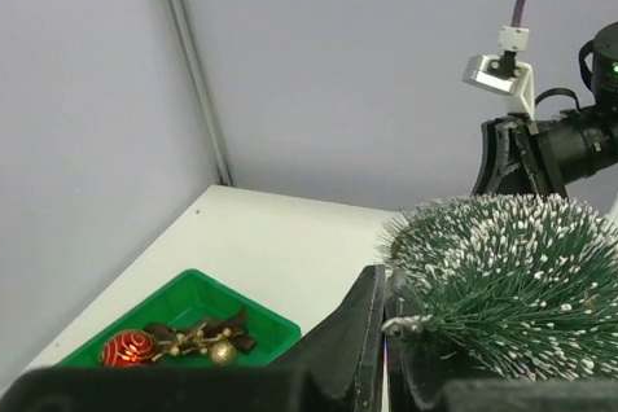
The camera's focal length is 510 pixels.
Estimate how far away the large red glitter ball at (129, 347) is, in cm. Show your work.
Physical size ≈ 6.9 cm
Edges: (103, 347), (156, 347)
Apparent size = 156 − 103 = 53 px
Distance from the camera = focal length × physical size / apparent size = 510 × 6.9 / 53 = 66.4 cm
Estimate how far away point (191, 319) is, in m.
0.795
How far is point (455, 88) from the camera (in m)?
0.869
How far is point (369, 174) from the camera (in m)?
1.033
